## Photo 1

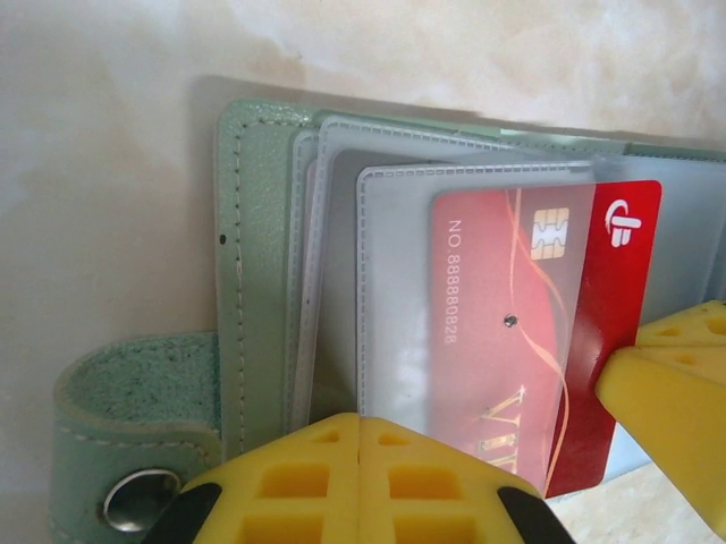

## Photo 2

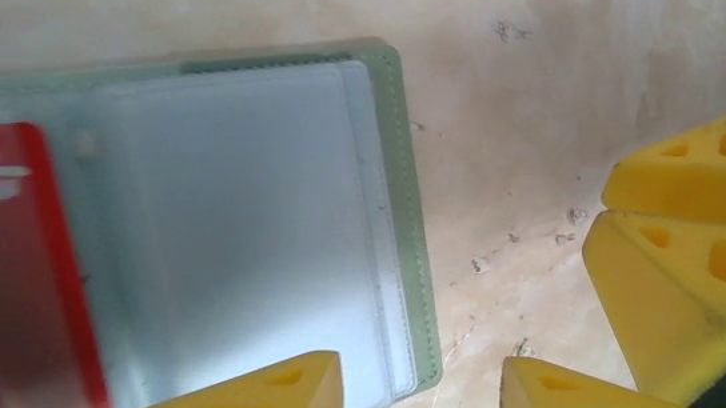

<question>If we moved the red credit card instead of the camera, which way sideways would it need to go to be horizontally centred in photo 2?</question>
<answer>right</answer>
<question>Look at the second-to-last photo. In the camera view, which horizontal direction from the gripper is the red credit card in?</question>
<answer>right</answer>
